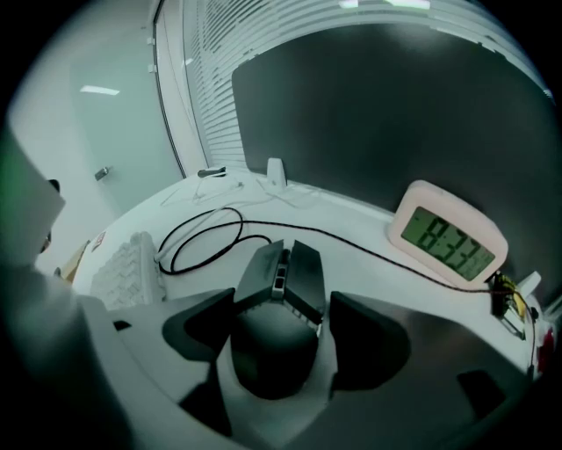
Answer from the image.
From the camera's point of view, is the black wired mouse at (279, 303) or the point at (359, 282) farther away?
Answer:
The point at (359, 282) is farther.
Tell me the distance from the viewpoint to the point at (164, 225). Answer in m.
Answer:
Around 0.20 meters.
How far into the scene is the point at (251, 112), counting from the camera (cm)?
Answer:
21 centimeters, roughly.
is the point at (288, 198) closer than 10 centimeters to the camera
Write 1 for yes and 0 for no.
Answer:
0
